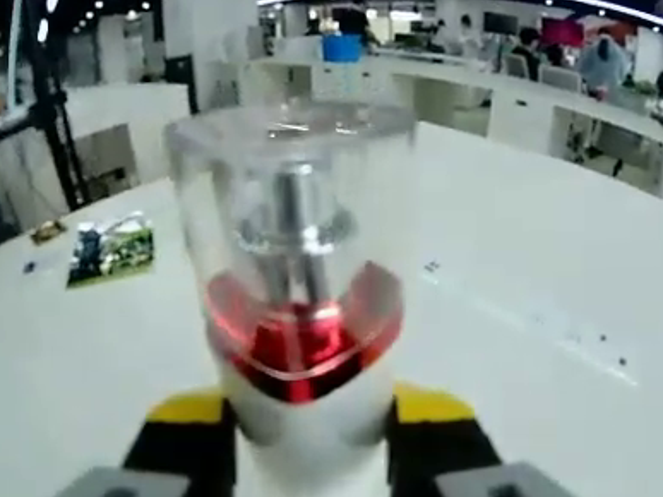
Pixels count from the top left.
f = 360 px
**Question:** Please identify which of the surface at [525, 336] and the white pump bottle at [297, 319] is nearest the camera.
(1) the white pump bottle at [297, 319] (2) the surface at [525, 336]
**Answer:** 1

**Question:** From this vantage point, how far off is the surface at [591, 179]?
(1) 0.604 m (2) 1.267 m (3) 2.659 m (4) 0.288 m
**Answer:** 1

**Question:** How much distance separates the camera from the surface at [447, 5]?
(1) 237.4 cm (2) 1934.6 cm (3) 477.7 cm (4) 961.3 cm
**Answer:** 3

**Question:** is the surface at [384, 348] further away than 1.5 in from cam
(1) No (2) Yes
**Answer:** 2

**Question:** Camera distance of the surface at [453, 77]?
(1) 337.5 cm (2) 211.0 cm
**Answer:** 2

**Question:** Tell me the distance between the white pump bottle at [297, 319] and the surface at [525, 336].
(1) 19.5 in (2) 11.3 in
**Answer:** 2

